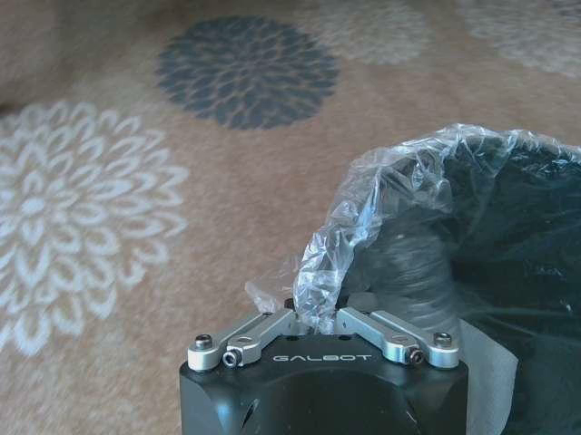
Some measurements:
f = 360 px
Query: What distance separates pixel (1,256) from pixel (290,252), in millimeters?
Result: 396 millimeters
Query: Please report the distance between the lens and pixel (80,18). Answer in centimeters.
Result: 77.0 centimeters
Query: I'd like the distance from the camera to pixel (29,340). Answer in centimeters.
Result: 43.2 centimeters
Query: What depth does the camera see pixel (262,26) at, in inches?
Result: 32.3 inches
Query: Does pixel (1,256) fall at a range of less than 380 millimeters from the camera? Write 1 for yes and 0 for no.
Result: 0
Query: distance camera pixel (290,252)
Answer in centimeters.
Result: 53.2 centimeters
